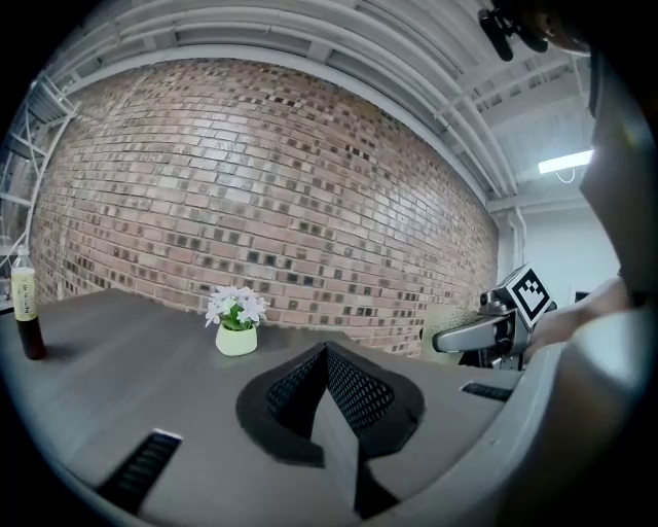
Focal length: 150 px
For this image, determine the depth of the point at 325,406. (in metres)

0.277 m.

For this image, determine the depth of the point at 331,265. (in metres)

0.762 m.

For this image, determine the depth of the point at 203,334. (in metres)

0.419 m.

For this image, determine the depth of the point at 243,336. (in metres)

0.399 m.

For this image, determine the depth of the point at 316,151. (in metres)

0.722 m.

